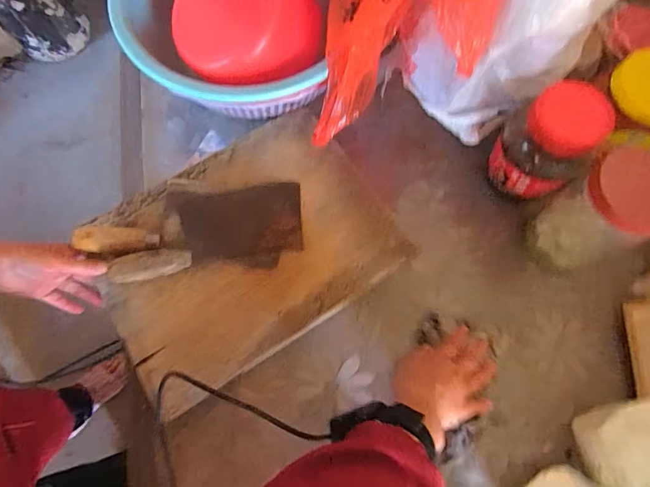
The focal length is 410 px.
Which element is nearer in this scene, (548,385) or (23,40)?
(548,385)

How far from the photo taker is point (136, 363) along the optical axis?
49.6cm

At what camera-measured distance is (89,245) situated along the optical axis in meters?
0.51

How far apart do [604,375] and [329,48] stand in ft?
1.79

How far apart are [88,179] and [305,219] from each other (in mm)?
1240

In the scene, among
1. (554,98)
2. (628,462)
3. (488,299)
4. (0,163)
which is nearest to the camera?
(628,462)

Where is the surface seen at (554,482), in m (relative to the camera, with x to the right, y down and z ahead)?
(0.249, 0.260, 0.449)

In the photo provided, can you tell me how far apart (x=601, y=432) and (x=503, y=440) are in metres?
0.10

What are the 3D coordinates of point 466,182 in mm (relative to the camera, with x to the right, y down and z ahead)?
(207, -89, 605)

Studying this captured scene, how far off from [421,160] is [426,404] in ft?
1.17

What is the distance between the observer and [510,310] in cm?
54.6

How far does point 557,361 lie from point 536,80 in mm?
360

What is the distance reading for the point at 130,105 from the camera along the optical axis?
1.53m

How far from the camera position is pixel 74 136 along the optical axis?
1.51 meters

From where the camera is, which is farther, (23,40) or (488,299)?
(23,40)

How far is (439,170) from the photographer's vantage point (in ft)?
2.02

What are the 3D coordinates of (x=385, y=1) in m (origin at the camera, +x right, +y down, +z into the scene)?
(0.070, -0.277, 0.470)

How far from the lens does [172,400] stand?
0.47 m

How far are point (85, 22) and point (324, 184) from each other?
1.56m

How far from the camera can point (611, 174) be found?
435 mm

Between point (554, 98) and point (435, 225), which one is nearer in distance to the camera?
point (554, 98)

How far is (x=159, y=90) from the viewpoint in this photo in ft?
2.06

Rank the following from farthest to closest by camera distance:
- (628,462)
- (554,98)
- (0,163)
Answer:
(0,163) → (554,98) → (628,462)
